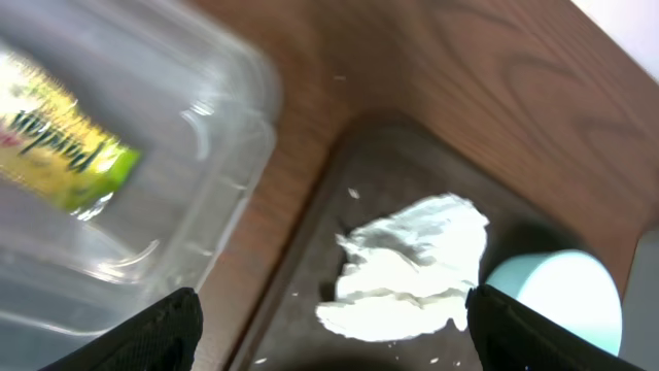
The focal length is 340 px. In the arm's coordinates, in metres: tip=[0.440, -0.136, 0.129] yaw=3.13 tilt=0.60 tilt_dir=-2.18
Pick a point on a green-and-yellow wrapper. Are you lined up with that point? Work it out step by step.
Green-and-yellow wrapper: pixel (65, 159)
Going straight down, the gripper lands at: (257, 242)
Error right in the image ≈ -0.103 m
Error up in the image ≈ 0.049 m
Image right, in the arm's axes = (cos(yaw), sin(yaw)) = (cos(3.13), sin(3.13)) = (-1.000, 0.012)
Image up, in the arm's axes = (-sin(yaw), cos(yaw)) = (-0.012, -1.000)
Move = error right · image right + error up · image up = -0.103 · (-1.000, 0.012) + 0.049 · (-0.012, -1.000) = (0.102, -0.050) m
New position = tip + move = (0.440, -0.136) + (0.102, -0.050) = (0.542, -0.186) m
Distance to move = √(0.102² + (-0.050)²) = 0.114 m
Lined up (within 0.02 m)? 0.114 ≥ 0.02, so no
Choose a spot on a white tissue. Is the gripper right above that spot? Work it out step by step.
White tissue: pixel (408, 278)
Going straight down, the gripper lands at: (257, 242)
Error right in the image ≈ 0.103 m
Error up in the image ≈ -0.028 m
Image right, in the arm's axes = (cos(yaw), sin(yaw)) = (cos(3.13), sin(3.13)) = (-1.000, 0.012)
Image up, in the arm's axes = (-sin(yaw), cos(yaw)) = (-0.012, -1.000)
Move = error right · image right + error up · image up = 0.103 · (-1.000, 0.012) + (-0.028) · (-0.012, -1.000) = (-0.103, 0.029) m
New position = tip + move = (0.440, -0.136) + (-0.103, 0.029) = (0.337, -0.107) m
Distance to move = √((-0.103)² + 0.029²) = 0.107 m
Lined up (within 0.02 m)? 0.107 ≥ 0.02, so no
